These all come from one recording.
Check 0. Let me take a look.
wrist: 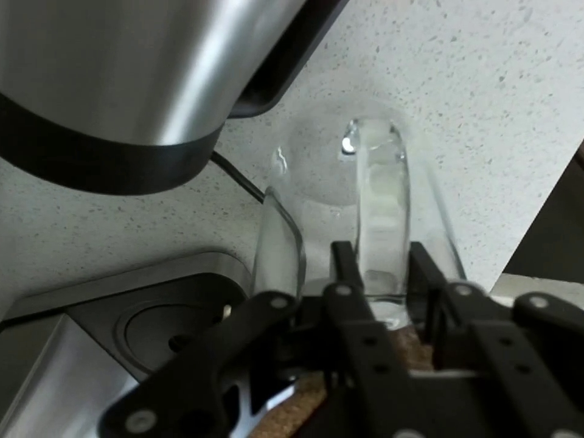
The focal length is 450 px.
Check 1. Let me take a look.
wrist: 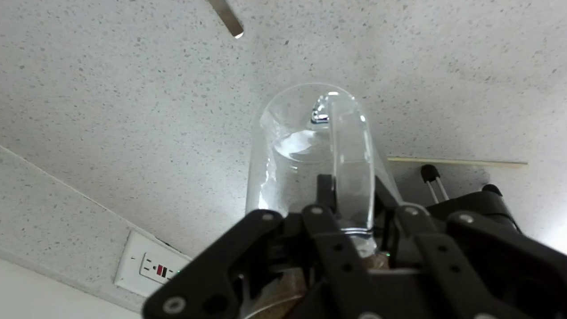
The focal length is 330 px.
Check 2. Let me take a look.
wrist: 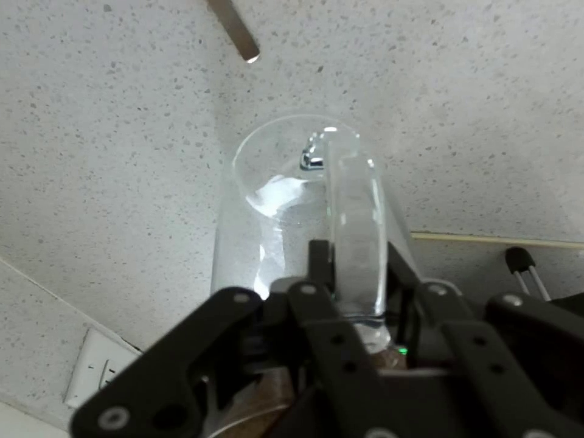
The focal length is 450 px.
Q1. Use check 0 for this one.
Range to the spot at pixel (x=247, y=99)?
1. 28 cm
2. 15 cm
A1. 1.

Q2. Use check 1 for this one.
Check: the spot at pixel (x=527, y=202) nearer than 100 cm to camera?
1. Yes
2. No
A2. 1.

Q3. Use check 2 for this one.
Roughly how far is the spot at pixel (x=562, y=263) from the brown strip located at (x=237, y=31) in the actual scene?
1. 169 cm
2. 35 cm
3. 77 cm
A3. 2.

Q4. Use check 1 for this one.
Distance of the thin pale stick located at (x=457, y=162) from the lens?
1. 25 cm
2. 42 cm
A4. 2.

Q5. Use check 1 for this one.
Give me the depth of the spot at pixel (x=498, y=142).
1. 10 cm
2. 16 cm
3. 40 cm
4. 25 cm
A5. 3.

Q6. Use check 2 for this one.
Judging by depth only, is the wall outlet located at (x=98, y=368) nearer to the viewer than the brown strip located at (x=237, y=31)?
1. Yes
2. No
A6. 2.

